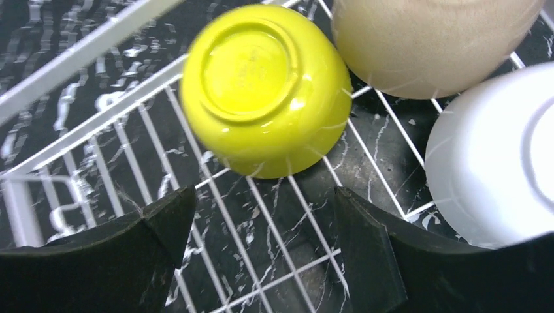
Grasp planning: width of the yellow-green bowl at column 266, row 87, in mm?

104 mm

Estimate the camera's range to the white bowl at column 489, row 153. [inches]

5.2 in

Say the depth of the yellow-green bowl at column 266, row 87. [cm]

14.9 cm

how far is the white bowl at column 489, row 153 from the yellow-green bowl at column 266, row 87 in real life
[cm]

11.3 cm

